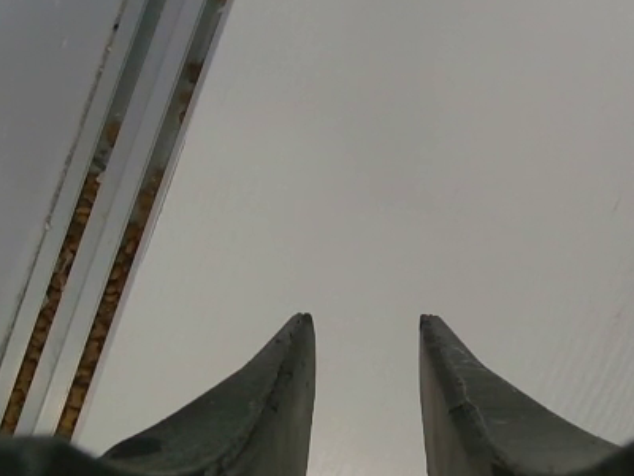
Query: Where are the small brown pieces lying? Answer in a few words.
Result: in the narrow grooves
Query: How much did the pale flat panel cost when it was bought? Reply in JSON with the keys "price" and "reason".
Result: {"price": null, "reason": "can't tell the price from a photo"}
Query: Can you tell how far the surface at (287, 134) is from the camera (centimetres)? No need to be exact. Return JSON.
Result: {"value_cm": 26}
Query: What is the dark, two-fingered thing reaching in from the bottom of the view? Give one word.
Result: gripper
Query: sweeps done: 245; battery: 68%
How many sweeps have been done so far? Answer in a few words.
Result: 245 sweeps
